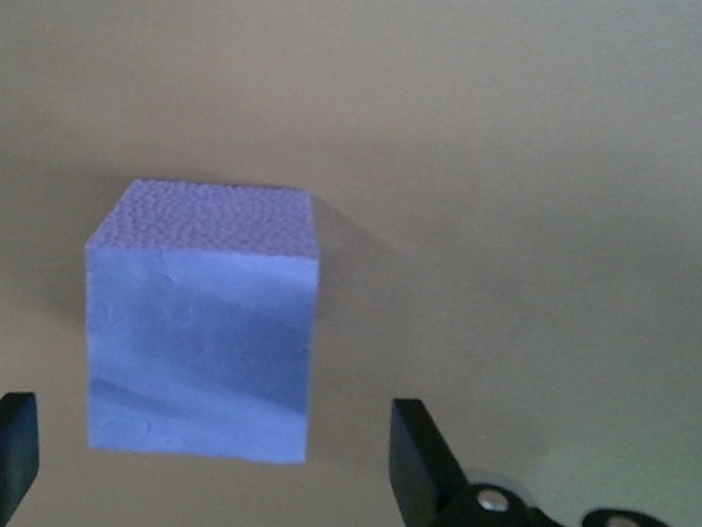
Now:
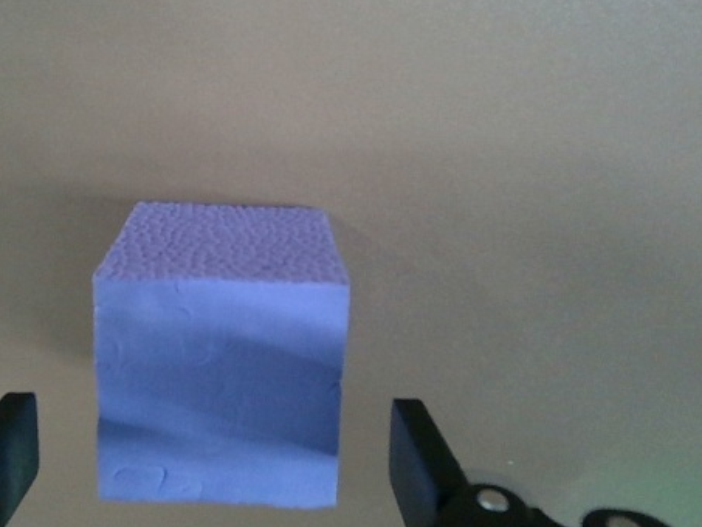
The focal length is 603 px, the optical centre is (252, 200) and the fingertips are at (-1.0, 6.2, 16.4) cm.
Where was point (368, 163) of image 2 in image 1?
[352, 149]
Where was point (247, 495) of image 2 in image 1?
[223, 448]
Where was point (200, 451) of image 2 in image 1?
[181, 407]
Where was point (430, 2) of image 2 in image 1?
out of view
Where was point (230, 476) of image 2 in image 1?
[207, 430]
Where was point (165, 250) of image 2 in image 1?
[153, 223]
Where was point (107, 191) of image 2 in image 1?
[108, 168]
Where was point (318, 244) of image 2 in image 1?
[296, 222]
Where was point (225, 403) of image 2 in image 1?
[204, 363]
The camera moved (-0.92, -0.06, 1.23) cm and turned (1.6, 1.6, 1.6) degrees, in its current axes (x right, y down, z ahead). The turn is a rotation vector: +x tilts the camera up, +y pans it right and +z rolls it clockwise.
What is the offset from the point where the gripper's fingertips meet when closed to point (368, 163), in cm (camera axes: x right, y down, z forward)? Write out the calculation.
In image 1: (352, 149)
Lens distortion: small
Without the rotation = (352, 149) rotated by (-1.6, -1.6, -1.6) degrees = (333, 164)
Disparity in x = 333 - 368 = -35 px
Pixels from centre = 333 - 252 = 81 px
Depth = (focal length * move right - pixels from centre * move ahead) / disparity = (603 * (-0.92) - 81 * 1.23) / (-35) = (-554.76 - 99.63) / (-35) = -654.39 / (-35) = 18.7 cm
Right of the camera = (x - centre x) * depth / focal length = (368 - 252) * 18.7 / 603 = 3.6 cm
Down from the camera = (y - centre y) * depth / focal length = (163 - 200) * 18.7 / 603 = -1.1 cm
Offset = (right, down, depth) - fingertips = (3.6, -1.1, 18.7) - (-1.0, 6.2, 16.4) = (4.6, -7.3, 2.3) cm
If I closed now, would that point be between the fingertips? no
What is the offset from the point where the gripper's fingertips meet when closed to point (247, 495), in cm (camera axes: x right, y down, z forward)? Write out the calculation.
In image 1: (223, 448)
Lens distortion: small
Without the rotation = (223, 448) rotated by (-1.6, -1.6, -1.6) degrees = (213, 469)
Disparity in x = 213 - 247 = -34 px
Pixels from centre = 213 - 252 = -39 px
Depth = (focal length * move right - pixels from centre * move ahead) / disparity = (603 * (-0.92) - (-39) * 1.23) / (-34) = (-554.76 - (-47.97)) / (-34) = -506.79 / (-34) = 14.9 cm
Right of the camera = (x - centre x) * depth / focal length = (247 - 252) * 14.9 / 603 = -0.1 cm
Down from the camera = (y - centre y) * depth / focal length = (495 - 200) * 14.9 / 603 = 7.3 cm
Offset = (right, down, depth) - fingertips = (-0.1, 7.3, 14.9) - (-1.0, 6.2, 16.4) = (0.9, 1.1, -1.5) cm
If I closed now, would that point be between the fingertips? maybe
